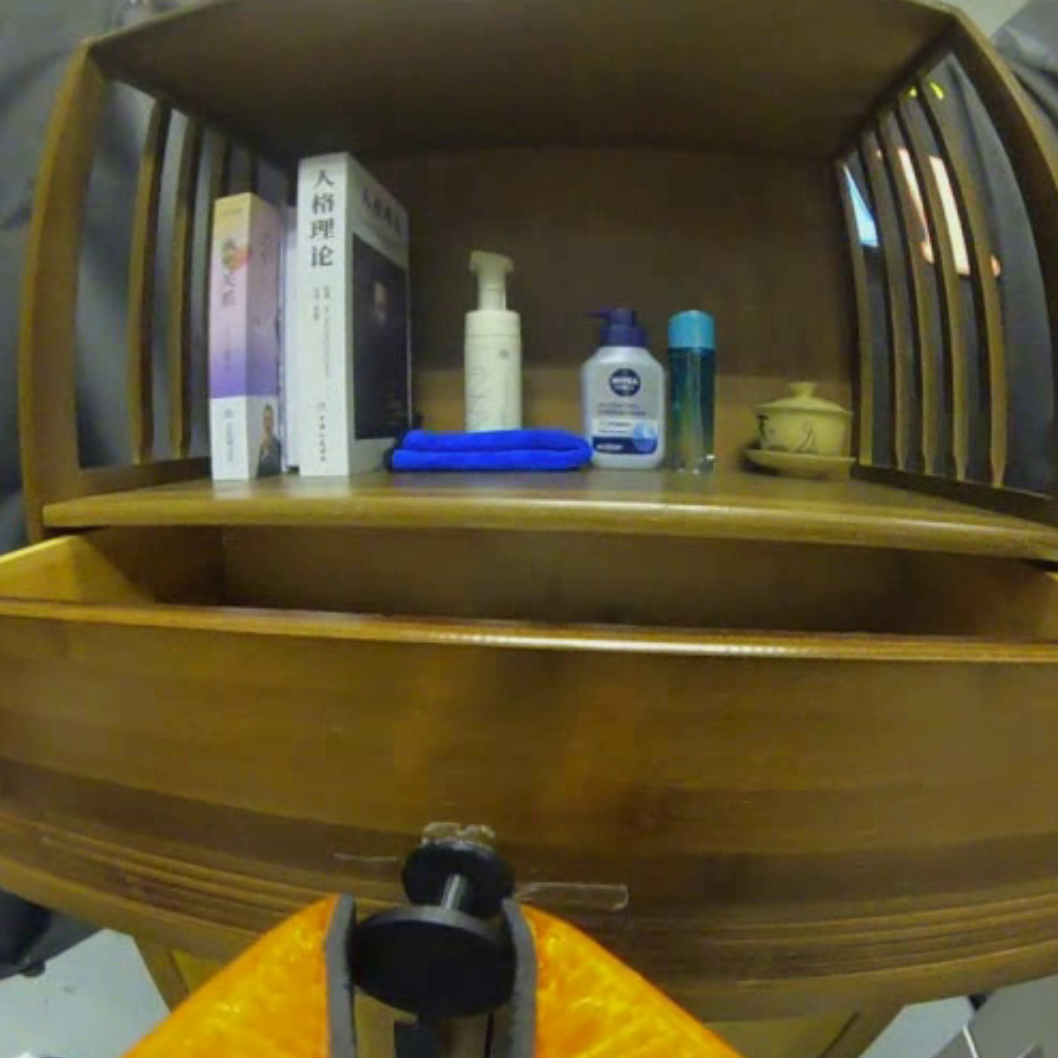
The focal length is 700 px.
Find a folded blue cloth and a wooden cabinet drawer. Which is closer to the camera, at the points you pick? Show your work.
Folded blue cloth: at (489, 450), depth ≈ 46.1 cm
Wooden cabinet drawer: at (557, 752), depth ≈ 15.7 cm
Compare the depths: 15.7 < 46.1
Answer: wooden cabinet drawer
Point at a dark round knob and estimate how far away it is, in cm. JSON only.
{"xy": [440, 945], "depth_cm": 12.8}
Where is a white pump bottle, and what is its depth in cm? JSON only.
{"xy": [491, 345], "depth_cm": 48.7}
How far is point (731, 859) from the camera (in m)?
0.160
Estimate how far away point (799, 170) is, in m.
0.455
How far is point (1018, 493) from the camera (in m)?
0.273
